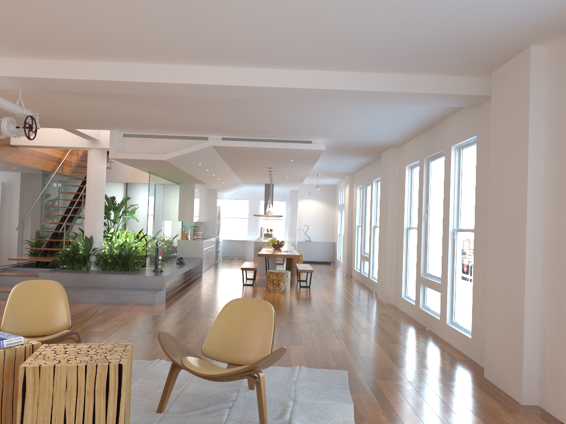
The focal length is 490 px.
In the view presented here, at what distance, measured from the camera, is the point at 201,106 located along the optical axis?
5887mm

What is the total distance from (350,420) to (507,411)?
1.25 m

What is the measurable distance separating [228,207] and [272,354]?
14.9 m

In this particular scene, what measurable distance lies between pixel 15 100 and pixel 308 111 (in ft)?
11.7

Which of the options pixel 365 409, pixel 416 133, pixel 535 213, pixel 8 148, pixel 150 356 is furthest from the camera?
pixel 8 148

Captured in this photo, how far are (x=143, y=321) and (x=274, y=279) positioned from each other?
11.1 feet

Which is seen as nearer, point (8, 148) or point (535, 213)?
point (535, 213)

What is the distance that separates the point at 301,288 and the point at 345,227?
403 centimetres

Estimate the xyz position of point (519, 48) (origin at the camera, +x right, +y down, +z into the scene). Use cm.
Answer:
(188, -130, 390)

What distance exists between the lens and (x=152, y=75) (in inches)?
182

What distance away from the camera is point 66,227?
10052mm

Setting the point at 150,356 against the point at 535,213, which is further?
the point at 150,356

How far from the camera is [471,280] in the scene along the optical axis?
5.35 meters

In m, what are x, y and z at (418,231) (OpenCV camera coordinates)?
(1.97, 0.28, 7.11)

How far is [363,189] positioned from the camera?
38.6 ft

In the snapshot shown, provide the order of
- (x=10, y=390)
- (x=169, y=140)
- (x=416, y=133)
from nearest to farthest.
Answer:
(x=10, y=390) < (x=416, y=133) < (x=169, y=140)

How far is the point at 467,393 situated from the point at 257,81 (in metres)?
3.30

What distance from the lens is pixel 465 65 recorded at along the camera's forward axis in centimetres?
436

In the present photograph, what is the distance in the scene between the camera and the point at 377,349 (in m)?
5.32

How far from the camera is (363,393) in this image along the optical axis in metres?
3.92

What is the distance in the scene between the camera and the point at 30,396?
2638mm

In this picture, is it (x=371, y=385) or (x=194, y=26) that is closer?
(x=194, y=26)

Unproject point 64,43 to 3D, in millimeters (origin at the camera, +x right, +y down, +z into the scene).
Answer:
(-1854, -1431, 4168)
